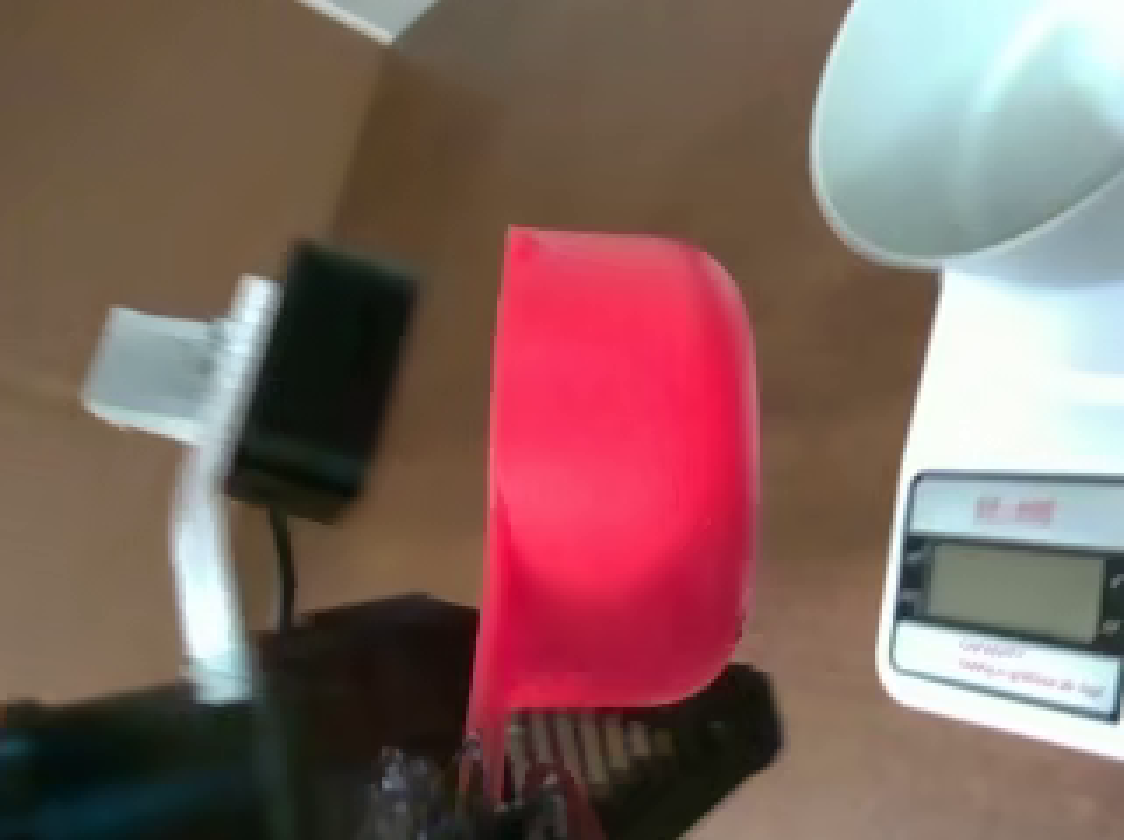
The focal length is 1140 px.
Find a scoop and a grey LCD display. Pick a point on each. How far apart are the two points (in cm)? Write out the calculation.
Scoop: at (625, 411), depth ≈ 10.9 cm
Grey LCD display: at (1020, 593), depth ≈ 27.7 cm
Difference across the image ≈ 12.4 cm
Depth difference = 27.7 - 10.9 = 16.8 cm
Distance = √(difference across the image² + depth difference²) = √(12.4² + 16.8²) = 20.9 cm
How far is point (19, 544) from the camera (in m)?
0.89
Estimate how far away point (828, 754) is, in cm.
33.6
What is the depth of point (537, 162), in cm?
67.1
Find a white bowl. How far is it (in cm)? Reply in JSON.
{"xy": [1090, 36], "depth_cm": 28.6}
